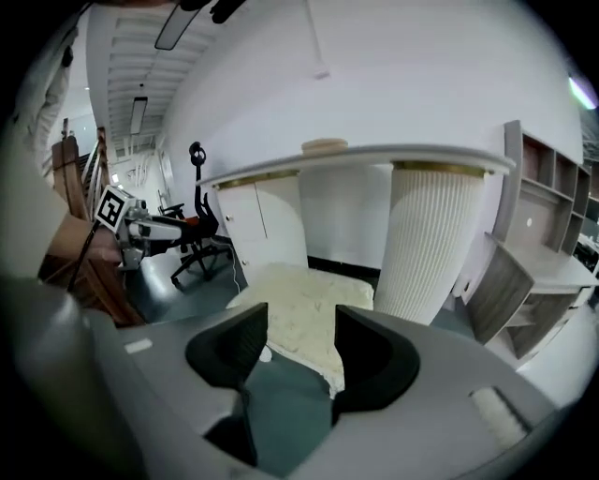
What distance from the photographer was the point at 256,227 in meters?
0.57

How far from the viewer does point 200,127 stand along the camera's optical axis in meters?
1.22

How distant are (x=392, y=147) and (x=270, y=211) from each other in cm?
46.2

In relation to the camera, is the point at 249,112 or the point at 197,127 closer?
the point at 249,112

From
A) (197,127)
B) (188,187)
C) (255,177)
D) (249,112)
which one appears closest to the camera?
(255,177)

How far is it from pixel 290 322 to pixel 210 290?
1.11 meters

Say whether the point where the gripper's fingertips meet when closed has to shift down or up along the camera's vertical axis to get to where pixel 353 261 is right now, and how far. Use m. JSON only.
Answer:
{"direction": "down", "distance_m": 0.110}

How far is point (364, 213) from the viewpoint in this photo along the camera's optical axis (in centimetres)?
77.8

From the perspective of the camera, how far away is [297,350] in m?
0.26

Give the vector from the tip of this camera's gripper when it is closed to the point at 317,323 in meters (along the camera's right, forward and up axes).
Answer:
(0.046, 0.190, -0.146)

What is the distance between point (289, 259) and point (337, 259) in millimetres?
443

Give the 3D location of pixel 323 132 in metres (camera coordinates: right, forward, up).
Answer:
(0.133, 0.717, 0.618)

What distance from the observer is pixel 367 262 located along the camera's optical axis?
0.89m

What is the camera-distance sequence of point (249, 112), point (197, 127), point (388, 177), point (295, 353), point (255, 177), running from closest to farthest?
point (295, 353) < point (255, 177) < point (388, 177) < point (249, 112) < point (197, 127)

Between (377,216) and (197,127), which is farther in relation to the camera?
(197,127)

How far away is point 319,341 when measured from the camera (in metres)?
0.26

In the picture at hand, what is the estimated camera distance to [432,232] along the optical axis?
276 mm

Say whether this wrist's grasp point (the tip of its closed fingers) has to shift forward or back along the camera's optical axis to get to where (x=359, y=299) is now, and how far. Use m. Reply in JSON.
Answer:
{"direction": "forward", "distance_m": 0.224}

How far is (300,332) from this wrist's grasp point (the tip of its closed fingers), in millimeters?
243

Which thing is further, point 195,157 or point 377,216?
point 195,157

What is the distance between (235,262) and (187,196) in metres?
1.76

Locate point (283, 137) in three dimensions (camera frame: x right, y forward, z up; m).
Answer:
(-0.121, 0.848, 0.686)

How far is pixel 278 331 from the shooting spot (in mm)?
296

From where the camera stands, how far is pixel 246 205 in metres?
0.53

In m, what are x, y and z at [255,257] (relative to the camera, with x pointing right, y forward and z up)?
(-0.209, 0.640, -0.092)

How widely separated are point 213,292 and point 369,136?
154.6 cm

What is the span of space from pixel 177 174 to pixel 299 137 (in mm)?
2639
